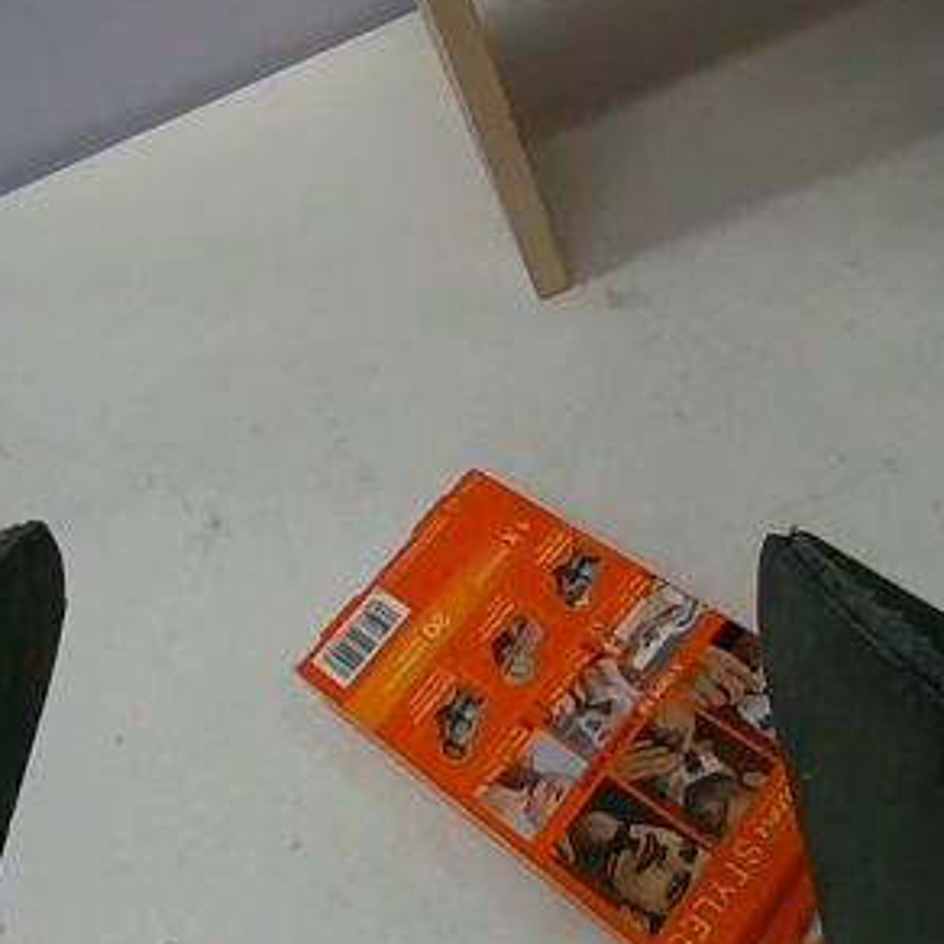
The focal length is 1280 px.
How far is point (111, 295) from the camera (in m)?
0.632
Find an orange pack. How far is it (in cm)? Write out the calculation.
Position in the image: (573, 699)
Opposite edges: (536, 868), (734, 625)
Apparent size = sqrt((734 - 536)**2 + (868 - 625)**2) = 313 px
True size ~ 9.7 cm
Distance from the camera = focal length * true size / apparent size = 1280 * 9.7 / 313 = 39.7 cm
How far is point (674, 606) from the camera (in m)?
0.413
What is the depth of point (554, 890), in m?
0.394
